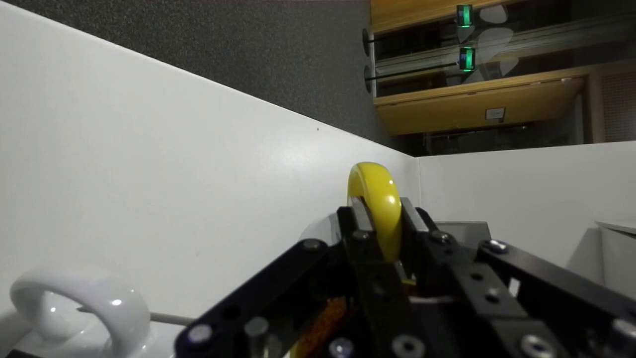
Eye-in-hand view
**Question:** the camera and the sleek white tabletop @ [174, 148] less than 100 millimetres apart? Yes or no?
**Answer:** No.

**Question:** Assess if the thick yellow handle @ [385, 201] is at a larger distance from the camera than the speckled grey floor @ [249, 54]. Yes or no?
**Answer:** No.

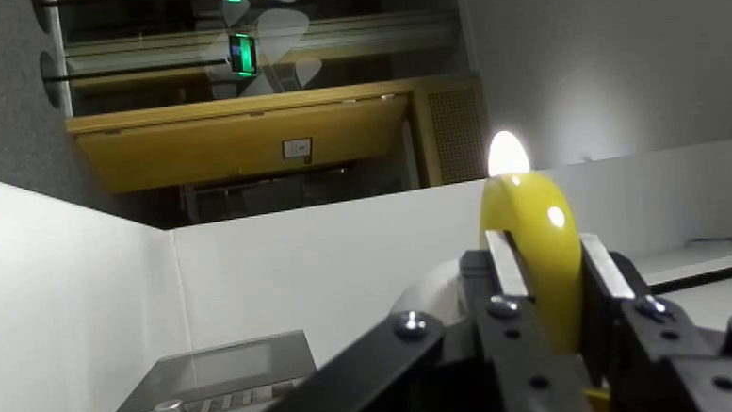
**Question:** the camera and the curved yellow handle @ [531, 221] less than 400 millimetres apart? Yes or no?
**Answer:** Yes.

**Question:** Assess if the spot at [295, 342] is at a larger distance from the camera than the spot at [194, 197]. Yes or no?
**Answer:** No.

